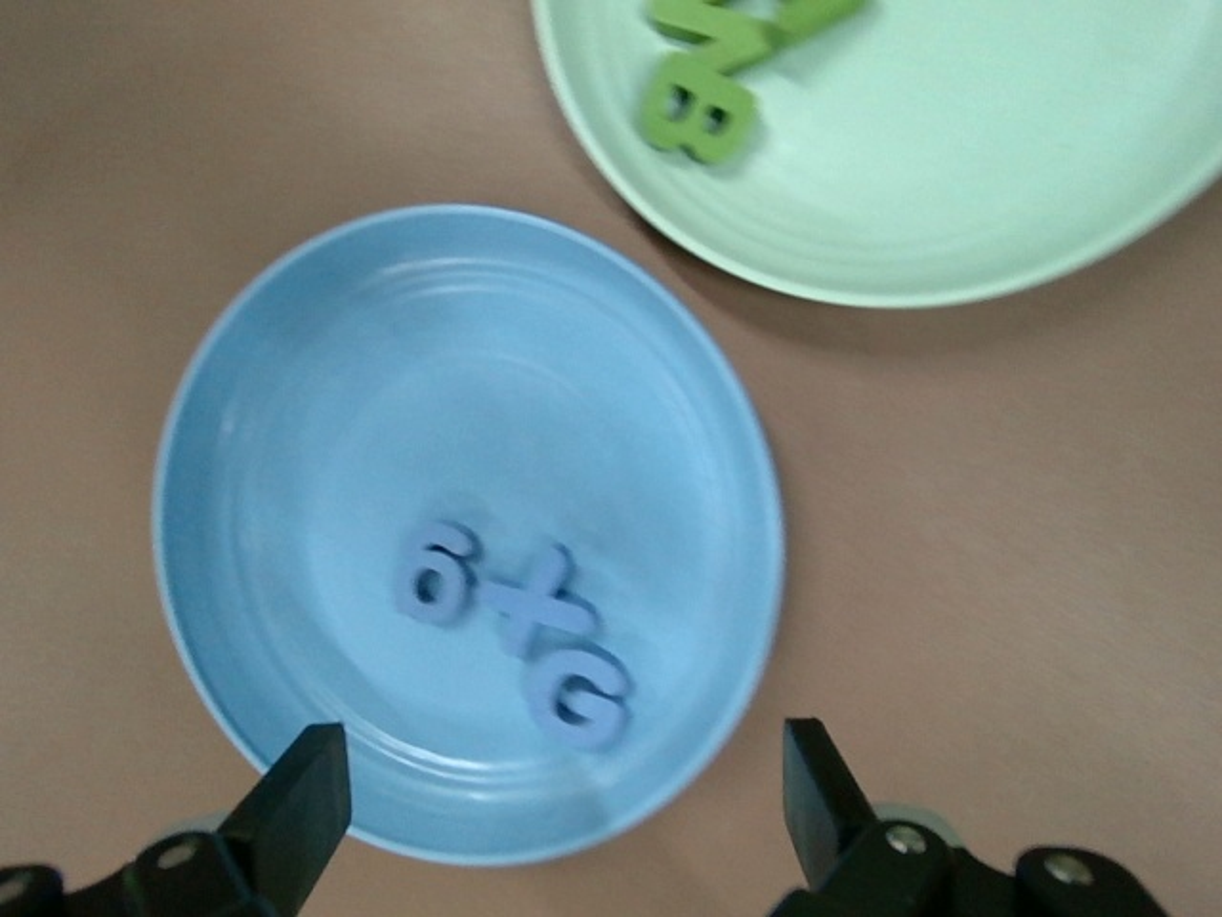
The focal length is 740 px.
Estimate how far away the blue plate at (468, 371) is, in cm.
22.8
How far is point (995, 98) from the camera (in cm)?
20.9
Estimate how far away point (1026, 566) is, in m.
0.216
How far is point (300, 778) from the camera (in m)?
0.126
